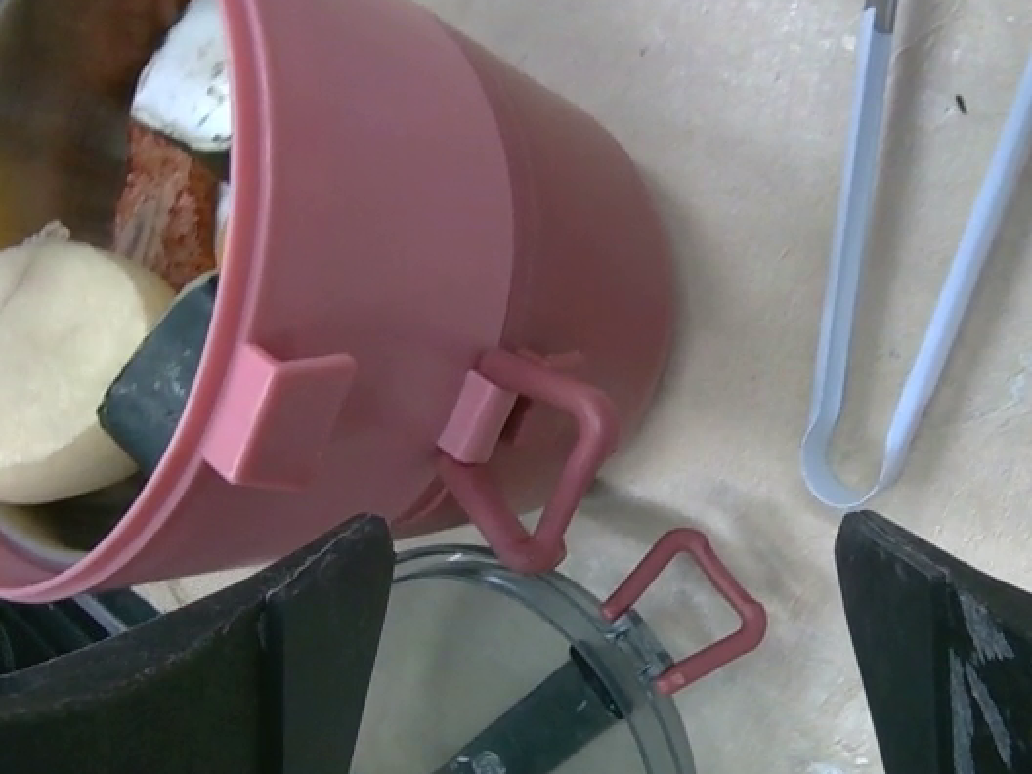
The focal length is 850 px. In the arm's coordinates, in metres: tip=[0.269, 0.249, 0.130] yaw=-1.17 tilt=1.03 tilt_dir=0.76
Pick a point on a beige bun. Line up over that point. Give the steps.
Beige bun: at (6, 368)
Going straight down, the gripper lands at: (818, 525)
Offset right in the picture ≈ -0.125 m
Offset up in the picture ≈ 0.036 m
Picture right, in the arm's axes = (cos(yaw), sin(yaw)) = (cos(-1.17), sin(-1.17)) = (0.390, -0.921)
Picture up, in the arm's axes = (-sin(yaw), cos(yaw)) = (0.921, 0.390)
Move = offset right × picture right + offset up × picture up = -0.125 × (0.390, -0.921) + 0.036 × (0.921, 0.390) = (-0.016, 0.129) m
Target = tip + move = (0.269, 0.249) + (-0.016, 0.129) = (0.253, 0.378) m
Length of the move = √((-0.016)² + 0.129²) = 0.130 m
Lined up before the move (within 0.02 m)? 0.130 ≥ 0.02, so no
